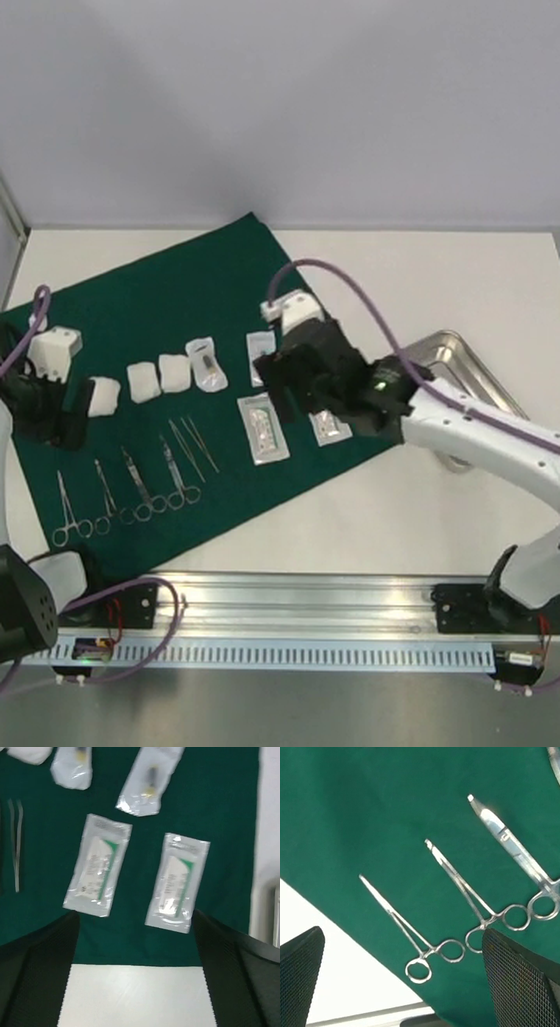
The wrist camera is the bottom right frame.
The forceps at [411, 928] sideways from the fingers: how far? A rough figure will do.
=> right: 7 mm
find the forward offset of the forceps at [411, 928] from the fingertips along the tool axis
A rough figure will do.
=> 79 mm
